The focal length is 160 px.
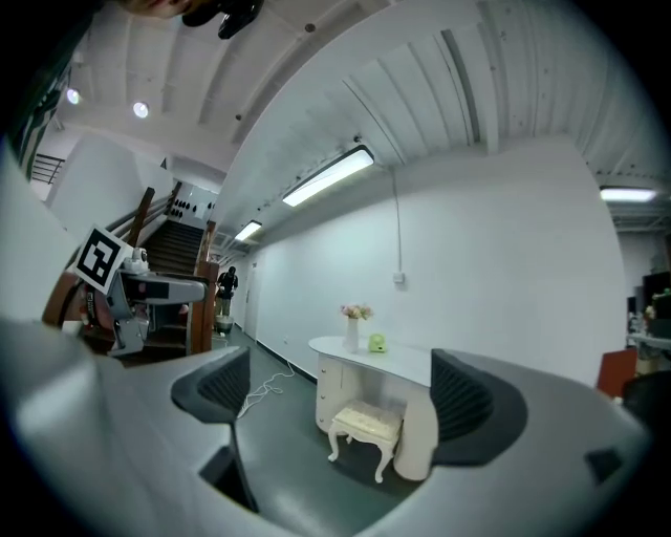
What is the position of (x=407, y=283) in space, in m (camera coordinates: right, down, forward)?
(0.602, 0.126, 1.284)

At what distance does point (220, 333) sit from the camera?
312.1 cm

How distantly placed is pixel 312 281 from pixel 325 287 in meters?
0.268

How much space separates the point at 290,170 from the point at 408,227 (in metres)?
1.536

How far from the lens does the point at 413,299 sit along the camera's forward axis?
4.014ft

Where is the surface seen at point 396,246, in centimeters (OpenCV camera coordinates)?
(56.0, -20.6, 141.8)

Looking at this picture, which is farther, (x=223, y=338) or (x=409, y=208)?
(x=223, y=338)

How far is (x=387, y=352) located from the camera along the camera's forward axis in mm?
1024

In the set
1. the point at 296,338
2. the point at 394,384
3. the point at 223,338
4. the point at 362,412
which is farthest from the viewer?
the point at 223,338

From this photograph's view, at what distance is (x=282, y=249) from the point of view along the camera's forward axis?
9.529ft

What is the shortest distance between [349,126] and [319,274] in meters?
1.686

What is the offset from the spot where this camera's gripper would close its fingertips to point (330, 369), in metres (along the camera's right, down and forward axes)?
(-0.036, 0.655, 0.895)

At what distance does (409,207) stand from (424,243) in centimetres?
41.3

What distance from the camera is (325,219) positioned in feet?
7.255

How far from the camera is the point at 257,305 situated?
127.99 inches

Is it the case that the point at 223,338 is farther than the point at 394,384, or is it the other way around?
the point at 223,338

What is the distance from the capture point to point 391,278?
54.88 inches

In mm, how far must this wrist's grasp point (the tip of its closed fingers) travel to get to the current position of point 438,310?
1272

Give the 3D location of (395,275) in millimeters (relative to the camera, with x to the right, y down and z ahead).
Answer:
(514, 56, 1332)

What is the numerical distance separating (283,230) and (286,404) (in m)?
2.847

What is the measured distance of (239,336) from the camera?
10.892ft

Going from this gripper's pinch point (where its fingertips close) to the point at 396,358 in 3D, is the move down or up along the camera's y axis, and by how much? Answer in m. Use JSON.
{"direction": "down", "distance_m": 0.526}

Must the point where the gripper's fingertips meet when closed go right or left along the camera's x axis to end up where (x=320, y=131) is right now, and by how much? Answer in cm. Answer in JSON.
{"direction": "left", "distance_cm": 15.2}

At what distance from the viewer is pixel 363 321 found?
4.903 feet

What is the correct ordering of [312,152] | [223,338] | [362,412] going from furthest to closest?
[223,338] > [312,152] > [362,412]

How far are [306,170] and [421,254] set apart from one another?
1616mm

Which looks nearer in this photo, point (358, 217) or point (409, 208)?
point (409, 208)
